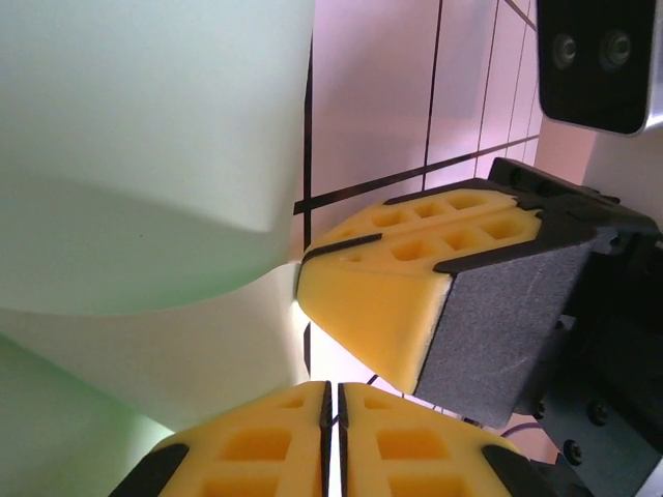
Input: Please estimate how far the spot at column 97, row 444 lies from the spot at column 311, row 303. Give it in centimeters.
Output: about 5.8 cm
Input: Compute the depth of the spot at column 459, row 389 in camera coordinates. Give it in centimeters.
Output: about 10.6 cm
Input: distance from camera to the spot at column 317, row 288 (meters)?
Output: about 0.110 m
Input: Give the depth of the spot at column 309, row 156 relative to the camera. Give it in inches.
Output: about 5.0 in
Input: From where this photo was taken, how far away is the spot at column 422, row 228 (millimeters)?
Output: about 113 mm
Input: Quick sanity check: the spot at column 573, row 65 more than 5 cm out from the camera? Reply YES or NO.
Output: YES
